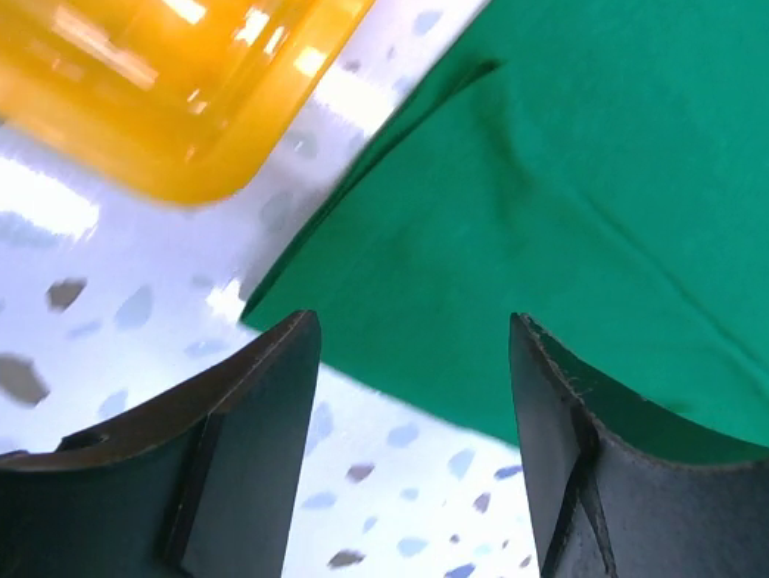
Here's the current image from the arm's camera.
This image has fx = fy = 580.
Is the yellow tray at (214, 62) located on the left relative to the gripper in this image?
yep
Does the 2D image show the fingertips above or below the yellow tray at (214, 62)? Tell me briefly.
In the 2D image, the fingertips are below the yellow tray at (214, 62).
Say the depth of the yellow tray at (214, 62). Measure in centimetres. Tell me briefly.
Its depth is about 18.1 cm.
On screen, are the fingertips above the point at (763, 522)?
Yep.
